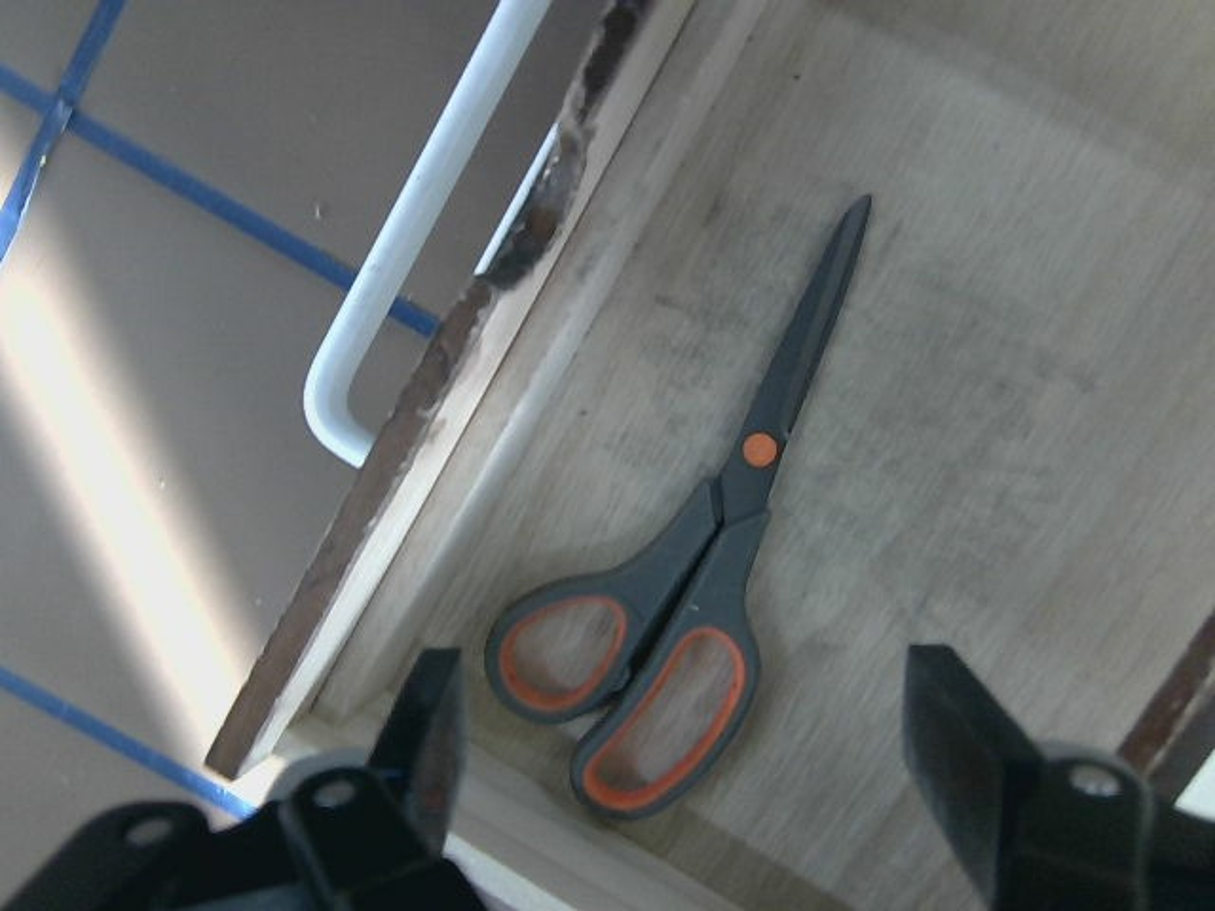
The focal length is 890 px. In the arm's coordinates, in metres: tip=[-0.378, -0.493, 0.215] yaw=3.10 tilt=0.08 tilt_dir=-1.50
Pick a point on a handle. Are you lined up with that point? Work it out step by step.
Handle: pixel (652, 748)
Where the gripper would land: (673, 544)
Error right in the picture ~ -0.007 m
Error up in the picture ~ -0.063 m
Picture right, in the arm's axes = (cos(yaw), sin(yaw)) = (cos(3.10), sin(3.10)) = (-0.999, 0.042)
Picture up, in the arm's axes = (-sin(yaw), cos(yaw)) = (-0.042, -0.999)
Move = error right * picture right + error up * picture up = -0.007 * (-0.999, 0.042) + (-0.063) * (-0.042, -0.999) = (0.010, 0.063) m
New position = tip + move = (-0.378, -0.493) + (0.010, 0.063) = (-0.368, -0.430) m
Distance to move = sqrt(0.010**2 + 0.063**2) = 0.064 m
Lined up (within 0.02 m)? 0.064 >= 0.02, so no
